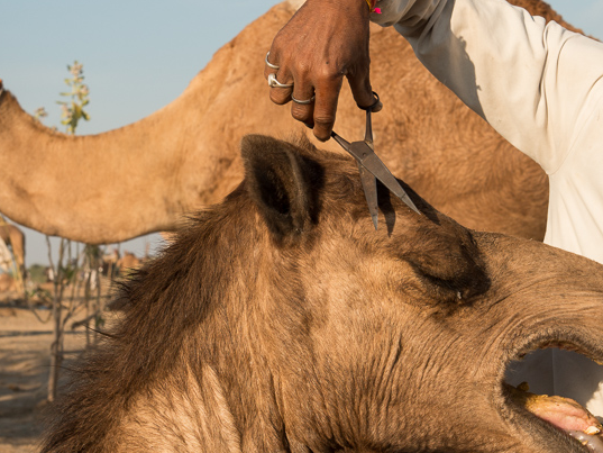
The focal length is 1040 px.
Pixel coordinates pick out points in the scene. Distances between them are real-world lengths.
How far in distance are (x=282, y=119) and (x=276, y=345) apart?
2.96 m

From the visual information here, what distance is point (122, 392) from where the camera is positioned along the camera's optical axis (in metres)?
2.28

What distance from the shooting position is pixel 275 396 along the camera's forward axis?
7.24 ft

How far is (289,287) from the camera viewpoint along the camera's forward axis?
7.10 feet

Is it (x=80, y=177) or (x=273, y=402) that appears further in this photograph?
(x=80, y=177)

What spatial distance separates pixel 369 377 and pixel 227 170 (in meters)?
3.14

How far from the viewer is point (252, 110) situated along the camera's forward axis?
5.13m

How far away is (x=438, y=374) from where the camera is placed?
2.21 metres

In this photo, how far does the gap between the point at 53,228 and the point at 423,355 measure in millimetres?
3777

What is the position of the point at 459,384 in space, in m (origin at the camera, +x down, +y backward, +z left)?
(0.34, -2.21, -0.34)

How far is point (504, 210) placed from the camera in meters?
4.89

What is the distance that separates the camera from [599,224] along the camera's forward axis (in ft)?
8.10

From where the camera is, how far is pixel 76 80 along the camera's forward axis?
31.7ft

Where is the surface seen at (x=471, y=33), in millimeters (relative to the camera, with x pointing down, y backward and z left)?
(-488, -2588, -428)

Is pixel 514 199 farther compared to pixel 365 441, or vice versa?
pixel 514 199

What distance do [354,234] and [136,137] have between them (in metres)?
3.60

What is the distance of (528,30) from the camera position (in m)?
2.65

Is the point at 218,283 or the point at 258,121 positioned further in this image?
the point at 258,121

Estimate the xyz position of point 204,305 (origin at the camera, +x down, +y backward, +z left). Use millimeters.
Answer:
(168, -2255, 205)

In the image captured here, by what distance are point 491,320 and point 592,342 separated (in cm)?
23

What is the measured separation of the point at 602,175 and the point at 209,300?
3.24 ft
